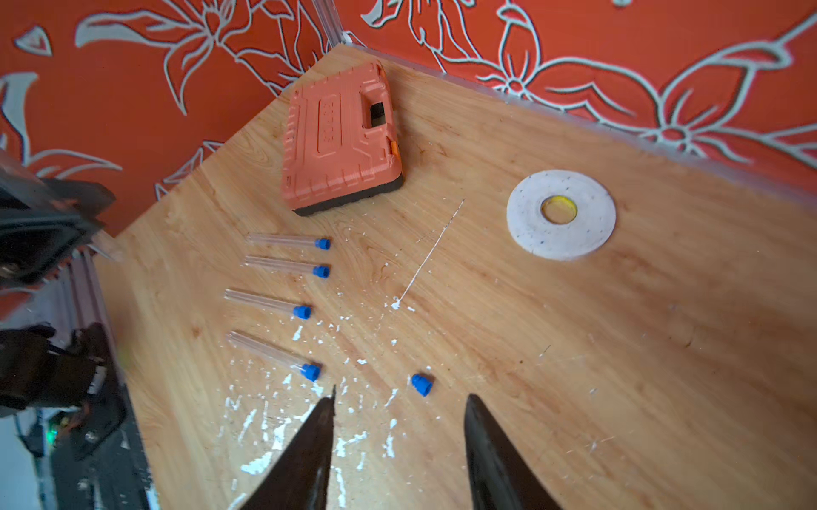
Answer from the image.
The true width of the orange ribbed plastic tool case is 7.4 in.
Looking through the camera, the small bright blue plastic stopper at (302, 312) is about 15.3 in away.
